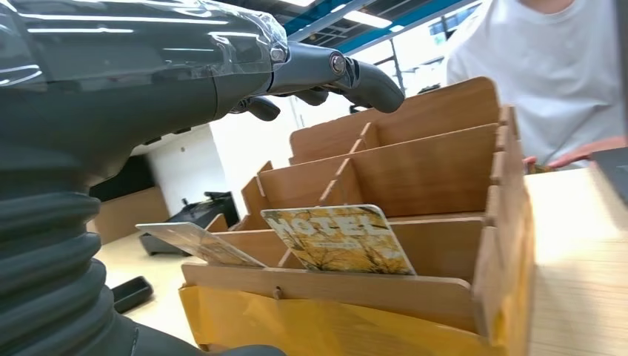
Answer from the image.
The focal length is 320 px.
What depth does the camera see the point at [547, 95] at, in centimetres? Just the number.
62.7
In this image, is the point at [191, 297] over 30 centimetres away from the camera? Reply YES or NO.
NO
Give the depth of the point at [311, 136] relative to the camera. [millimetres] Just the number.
303
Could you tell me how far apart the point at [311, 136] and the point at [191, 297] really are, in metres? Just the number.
0.168
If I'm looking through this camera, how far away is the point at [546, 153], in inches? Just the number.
26.1
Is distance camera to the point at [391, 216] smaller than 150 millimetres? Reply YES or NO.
NO
